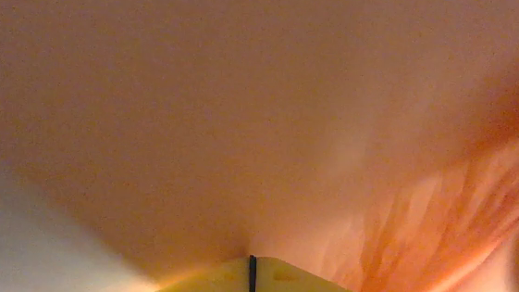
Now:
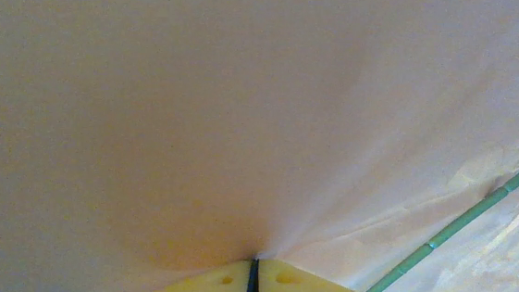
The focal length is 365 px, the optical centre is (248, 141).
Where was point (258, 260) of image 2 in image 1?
on the gripper
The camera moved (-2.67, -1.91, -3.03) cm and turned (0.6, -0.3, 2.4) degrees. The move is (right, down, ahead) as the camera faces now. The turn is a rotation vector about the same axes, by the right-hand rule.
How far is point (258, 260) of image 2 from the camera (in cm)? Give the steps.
Same point in image 1: it moves with the camera, so can't triangulate
Estimated depth ≈ 8.7 cm
